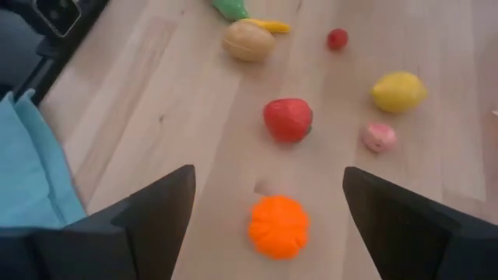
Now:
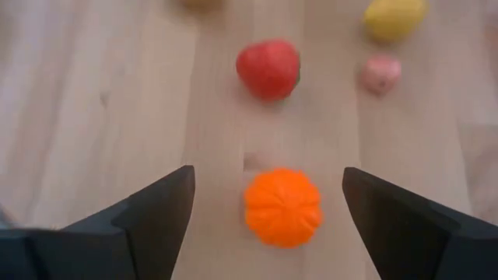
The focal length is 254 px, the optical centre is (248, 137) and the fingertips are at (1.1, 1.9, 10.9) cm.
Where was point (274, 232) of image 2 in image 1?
[268, 244]
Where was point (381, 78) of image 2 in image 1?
[378, 140]
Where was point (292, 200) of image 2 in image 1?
[286, 221]
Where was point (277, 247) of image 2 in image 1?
[270, 258]
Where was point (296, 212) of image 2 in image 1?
[287, 231]
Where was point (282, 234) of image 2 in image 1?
[275, 248]
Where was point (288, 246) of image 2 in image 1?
[278, 258]
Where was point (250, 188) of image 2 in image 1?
[256, 206]
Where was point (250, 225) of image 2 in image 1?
[251, 234]
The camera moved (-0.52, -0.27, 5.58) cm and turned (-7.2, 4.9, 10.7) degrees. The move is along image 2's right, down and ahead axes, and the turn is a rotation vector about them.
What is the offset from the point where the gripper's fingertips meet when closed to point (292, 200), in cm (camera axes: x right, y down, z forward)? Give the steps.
Same point in image 1: (286, 221)
Lens distortion: small
Corrected for the turn = (286, 221) rotated by (7.2, -4.9, -10.7) degrees = (275, 180)
Disparity in y = 180 − 200 = -20 px
Pixels from centre = 180 − 137 = 43 px
Depth = (focal length × move down − pixels from centre × move ahead) ÷ disparity = (254 × (-0.27) − 43 × 5.58) ÷ (-20) = (-68.58 − 239.94) ÷ (-20) = -308.52 ÷ (-20) = 15.4 cm
Right of the camera = (x − centre x) × depth ÷ focal length = (292 − 248) × 15.4 ÷ 254 = 2.7 cm
Down from the camera = (y − centre y) × depth ÷ focal length = (200 − 137) × 15.4 ÷ 254 = 3.8 cm
From the fingertips = (right, down, depth) − fingertips = (2.7, 3.8, 15.4) − (1.1, 1.9, 10.9) = (1.6, 1.9, 4.5) cm
Would closing now pinch that exact spot? no
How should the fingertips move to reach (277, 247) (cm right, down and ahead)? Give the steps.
Same point in image 1: (270, 258)
Lens distortion: small
Corrected for the turn = (270, 258) rotated by (7.2, -4.9, -10.7) degrees = (266, 217)
Disparity in y = 217 − 247 = -30 px
Pixels from centre = 217 − 137 = 80 px
Depth = (focal length × move down − pixels from centre × move ahead) ÷ disparity = (254 × (-0.27) − 80 × 5.58) ÷ (-30) = (-68.58 − 446.4) ÷ (-30) = -514.98 ÷ (-30) = 17.2 cm
Right of the camera = (x − centre x) × depth ÷ focal length = (277 − 248) × 17.2 ÷ 254 = 2.0 cm
Down from the camera = (y − centre y) × depth ÷ focal length = (247 − 137) × 17.2 ÷ 254 = 7.4 cm
From the fingertips = (right, down, depth) − fingertips = (2.0, 7.4, 17.2) − (1.1, 1.9, 10.9) = (0.9, 5.5, 6.3) cm
Would closing now pinch that exact spot? no
